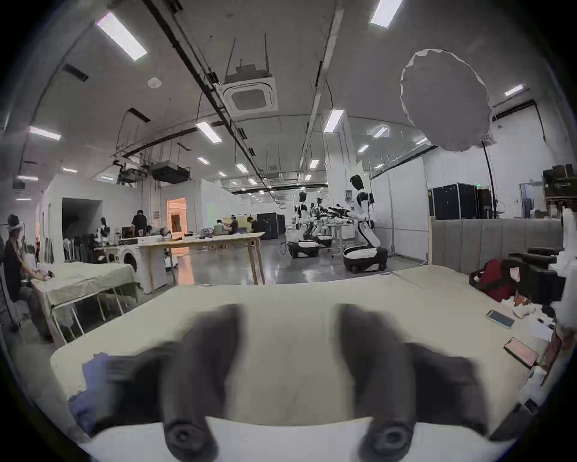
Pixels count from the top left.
Relative to the camera, the spot at <209, 260> sits at a depth of 4.52 m.
Relative to the camera, the spot at <403, 232> sits at a depth of 2.77 m.
Relative to the camera, the spot at <291, 274> sits at a depth of 2.84 m.
Relative to the camera, the spot at <358, 103> sits at a depth of 4.53 m.
Relative to the camera, the spot at <385, 185> sits at a depth of 3.18 m.
Relative to the camera, the spot at <427, 187> sits at a depth of 2.07 m.
